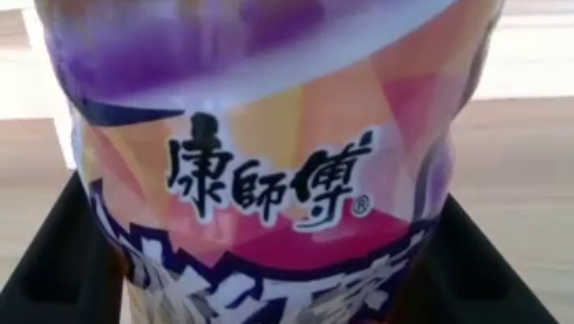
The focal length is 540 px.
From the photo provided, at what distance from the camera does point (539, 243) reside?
1.351 ft

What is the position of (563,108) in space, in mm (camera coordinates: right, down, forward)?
(260, -51, 560)

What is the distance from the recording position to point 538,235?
16.47 inches

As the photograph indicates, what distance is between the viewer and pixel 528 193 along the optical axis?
455 millimetres

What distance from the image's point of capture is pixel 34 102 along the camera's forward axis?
1.941ft

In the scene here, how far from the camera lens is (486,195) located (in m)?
0.455

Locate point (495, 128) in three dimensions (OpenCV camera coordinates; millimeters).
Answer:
(188, -31, 532)

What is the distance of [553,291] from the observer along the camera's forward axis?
0.375m

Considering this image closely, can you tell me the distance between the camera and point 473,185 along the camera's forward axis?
1.528 feet

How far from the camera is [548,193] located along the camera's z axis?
0.455 m

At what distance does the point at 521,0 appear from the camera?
1.686ft
